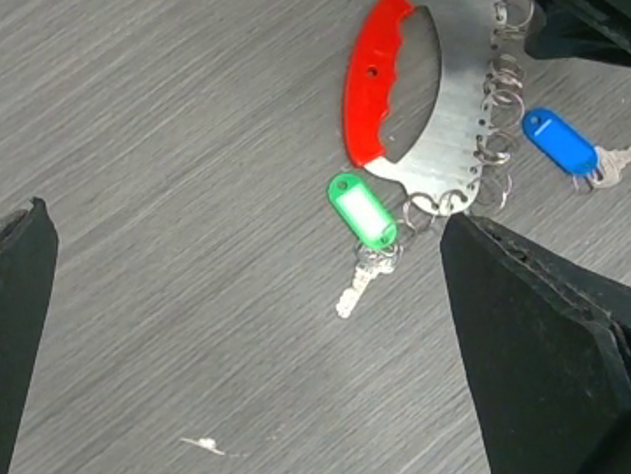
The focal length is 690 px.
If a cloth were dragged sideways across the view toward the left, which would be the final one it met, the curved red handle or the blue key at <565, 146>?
the curved red handle
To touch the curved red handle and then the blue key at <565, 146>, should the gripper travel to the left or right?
right
